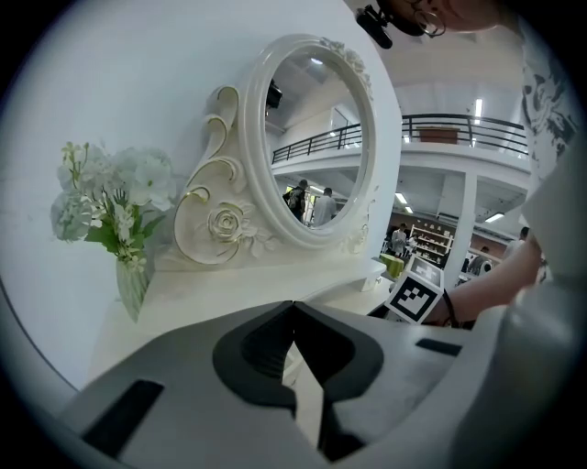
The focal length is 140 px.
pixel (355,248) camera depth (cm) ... 55
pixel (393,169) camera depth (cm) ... 76
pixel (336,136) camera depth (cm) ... 349
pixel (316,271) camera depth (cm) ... 35
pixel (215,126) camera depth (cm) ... 17
